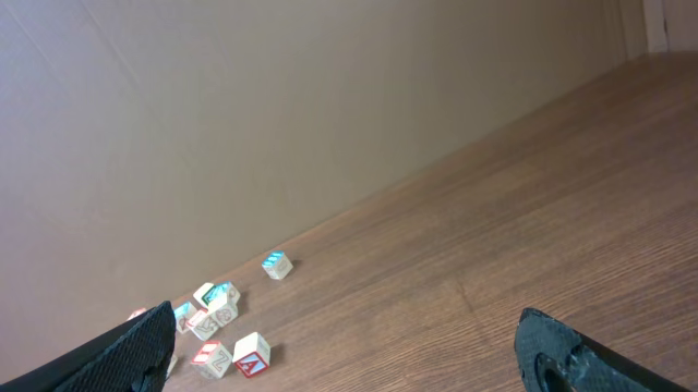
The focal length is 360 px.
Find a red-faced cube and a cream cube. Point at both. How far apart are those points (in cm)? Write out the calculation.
Red-faced cube: at (253, 350), depth ≈ 37.8 cm
Cream cube: at (212, 360), depth ≈ 40.5 cm
Gap across the image ≈ 6.1 cm
Depth gap = 40.5 - 37.8 = 2.7 cm
Straight-line distance = √(gap across the image² + depth gap²) = √(6.1² + 2.7²) = 6.7 cm
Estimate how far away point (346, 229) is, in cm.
57.2
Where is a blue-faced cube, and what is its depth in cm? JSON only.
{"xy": [185, 310], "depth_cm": 54.3}
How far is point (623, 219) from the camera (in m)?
0.320
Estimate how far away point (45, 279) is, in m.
0.646
